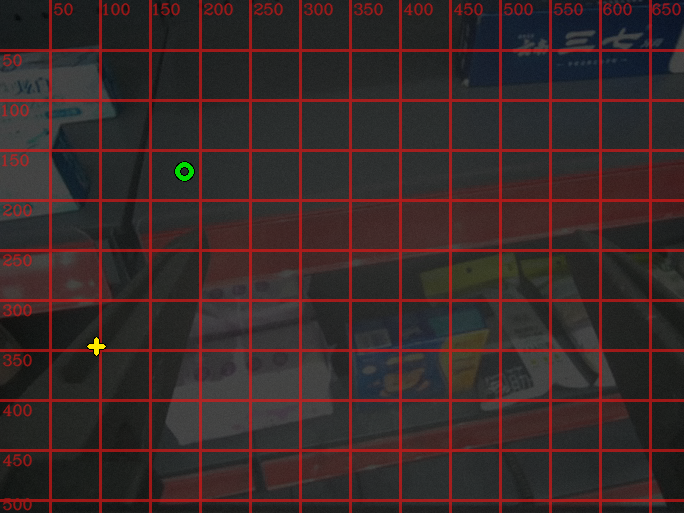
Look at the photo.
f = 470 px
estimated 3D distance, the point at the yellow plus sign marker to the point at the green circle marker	0.24 m
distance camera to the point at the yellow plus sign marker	0.09 m
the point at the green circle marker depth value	0.31 m
